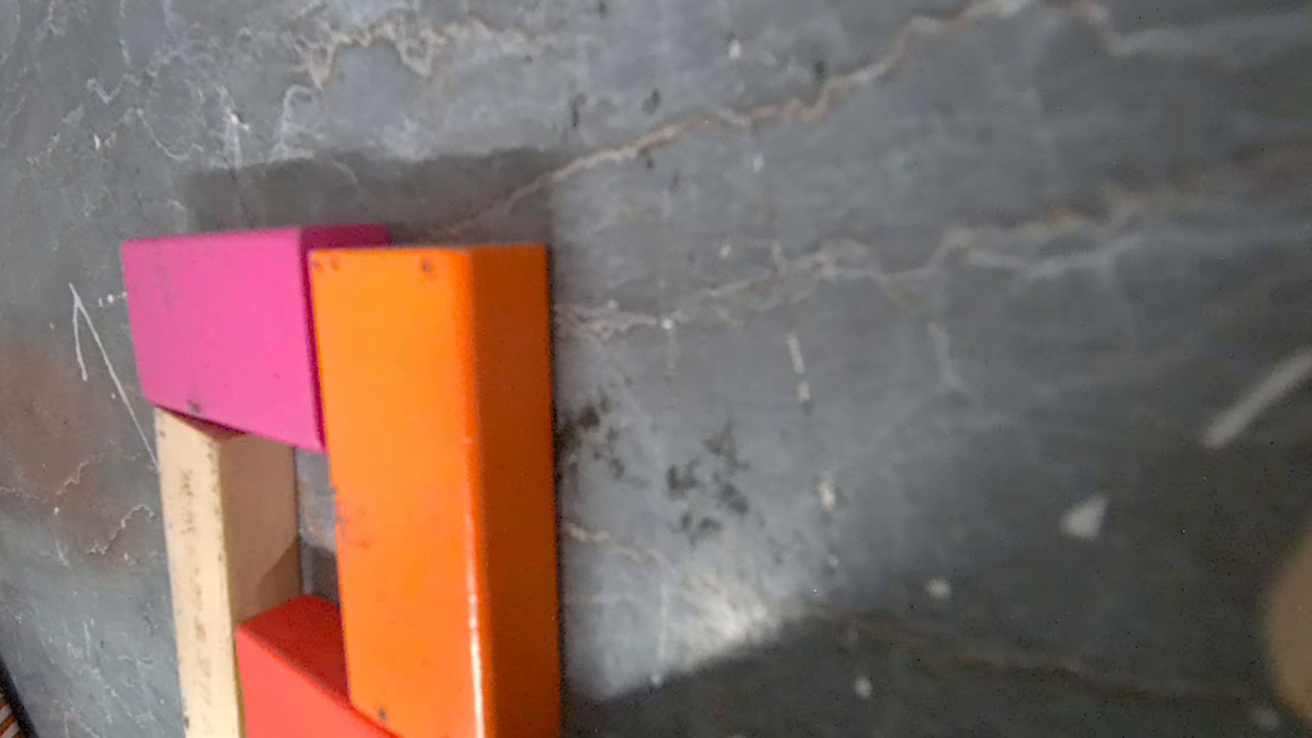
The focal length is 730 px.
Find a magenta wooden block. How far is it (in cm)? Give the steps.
Location: (218, 289)
Opposite edges: (253, 231), (265, 435)
Size in pixels = sqrt((265 - 253)^2 + (435 - 231)^2) = 204 px
Actual size: about 2.8 cm
Distance from the camera = focal length * actual size / size in pixels = 730 * 2.8 / 204 = 10.0 cm
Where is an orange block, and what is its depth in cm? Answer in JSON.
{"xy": [434, 365], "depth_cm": 8.1}
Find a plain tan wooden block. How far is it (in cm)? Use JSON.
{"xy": [226, 473], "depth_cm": 12.5}
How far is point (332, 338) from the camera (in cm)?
9.3
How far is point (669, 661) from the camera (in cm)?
8.7
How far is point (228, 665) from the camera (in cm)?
13.2
